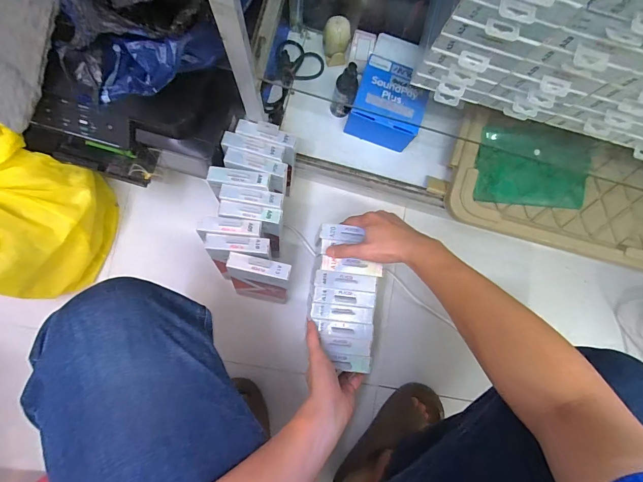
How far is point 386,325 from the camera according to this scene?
30.50 inches

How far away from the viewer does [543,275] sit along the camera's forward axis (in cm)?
84.9

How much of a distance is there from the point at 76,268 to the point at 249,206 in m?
0.378

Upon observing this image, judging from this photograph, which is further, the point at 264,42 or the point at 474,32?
the point at 264,42

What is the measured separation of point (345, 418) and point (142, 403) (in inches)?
9.90

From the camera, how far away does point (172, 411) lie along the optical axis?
0.346 m

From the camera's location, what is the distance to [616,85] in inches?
15.74

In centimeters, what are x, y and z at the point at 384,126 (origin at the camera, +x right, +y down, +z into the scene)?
(11.8, -21.4, 64.4)

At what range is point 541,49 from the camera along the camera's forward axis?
0.378 meters

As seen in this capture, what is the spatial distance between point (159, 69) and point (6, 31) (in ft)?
0.768

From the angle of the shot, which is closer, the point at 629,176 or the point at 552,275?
the point at 629,176

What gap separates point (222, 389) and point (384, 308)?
0.460m

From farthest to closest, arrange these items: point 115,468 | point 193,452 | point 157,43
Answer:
point 157,43 > point 193,452 > point 115,468

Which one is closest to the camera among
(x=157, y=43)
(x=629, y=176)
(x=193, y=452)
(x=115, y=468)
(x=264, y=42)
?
(x=115, y=468)

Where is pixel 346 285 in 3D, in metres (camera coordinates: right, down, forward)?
(0.041, 0.073, 0.558)

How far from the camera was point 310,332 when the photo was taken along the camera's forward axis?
1.726 ft

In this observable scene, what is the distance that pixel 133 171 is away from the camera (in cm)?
62.5

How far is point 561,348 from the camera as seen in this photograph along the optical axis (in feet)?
1.109

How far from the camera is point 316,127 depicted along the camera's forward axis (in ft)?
2.359

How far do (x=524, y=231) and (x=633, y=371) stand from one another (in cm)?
37.0

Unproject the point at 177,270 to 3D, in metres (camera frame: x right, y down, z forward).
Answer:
(-0.313, 0.065, 0.751)

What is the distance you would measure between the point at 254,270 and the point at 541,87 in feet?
1.518

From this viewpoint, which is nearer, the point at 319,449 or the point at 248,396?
the point at 319,449
